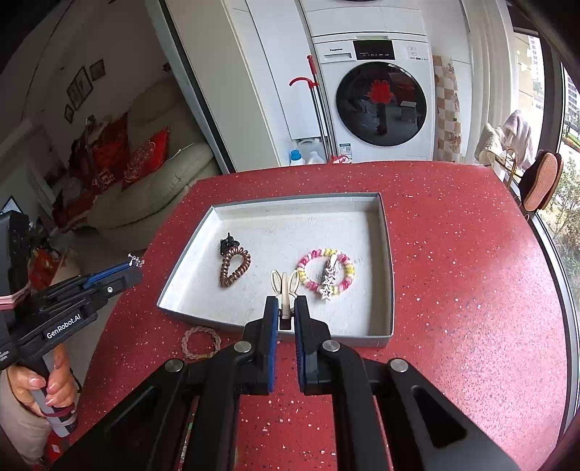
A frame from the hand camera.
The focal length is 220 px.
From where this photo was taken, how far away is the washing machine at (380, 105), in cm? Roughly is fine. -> 92 cm.
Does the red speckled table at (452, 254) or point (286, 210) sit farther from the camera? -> Point (286, 210).
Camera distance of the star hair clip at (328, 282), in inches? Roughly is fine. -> 10 in.
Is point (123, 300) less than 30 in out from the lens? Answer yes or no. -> Yes.
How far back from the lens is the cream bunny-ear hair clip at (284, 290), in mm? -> 135 mm.
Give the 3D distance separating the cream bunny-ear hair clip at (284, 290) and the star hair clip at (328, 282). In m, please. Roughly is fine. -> 0.13 m.
